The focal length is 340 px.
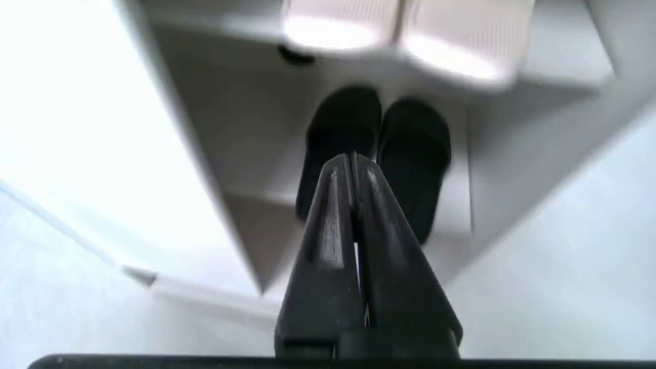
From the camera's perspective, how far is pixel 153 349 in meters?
0.595

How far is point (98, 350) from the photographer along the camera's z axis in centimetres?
60.4

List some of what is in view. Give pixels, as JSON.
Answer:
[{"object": "black slippers", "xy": [411, 138]}]
